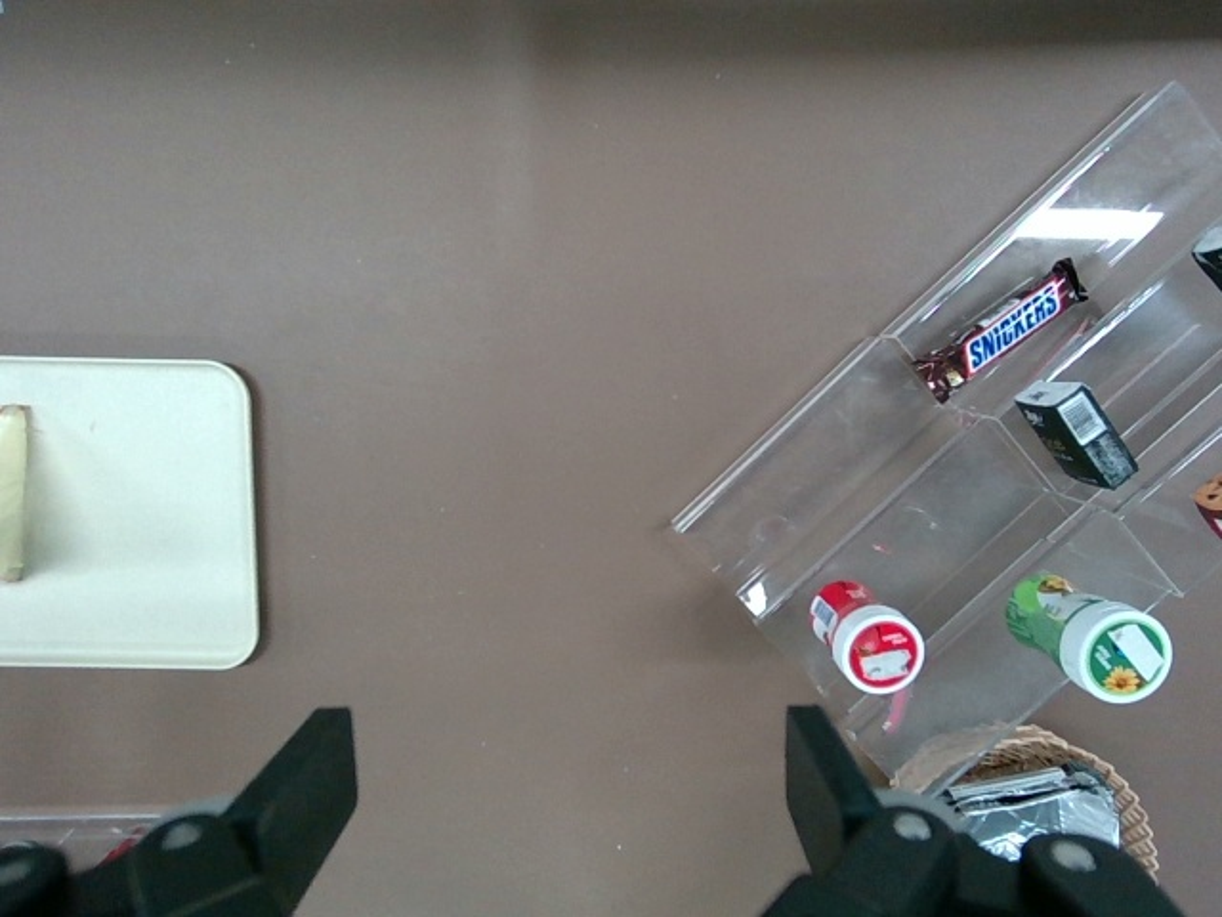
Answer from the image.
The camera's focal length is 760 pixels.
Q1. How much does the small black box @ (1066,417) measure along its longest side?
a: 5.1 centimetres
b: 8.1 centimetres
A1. b: 8.1 centimetres

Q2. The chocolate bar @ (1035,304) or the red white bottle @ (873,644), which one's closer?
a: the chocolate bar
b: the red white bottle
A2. b: the red white bottle

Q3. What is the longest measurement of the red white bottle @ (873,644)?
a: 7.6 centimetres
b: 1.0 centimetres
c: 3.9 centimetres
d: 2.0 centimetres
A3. a: 7.6 centimetres

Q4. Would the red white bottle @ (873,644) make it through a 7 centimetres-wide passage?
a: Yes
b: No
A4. a: Yes

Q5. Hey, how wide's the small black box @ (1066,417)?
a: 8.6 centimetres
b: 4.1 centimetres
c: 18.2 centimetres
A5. b: 4.1 centimetres

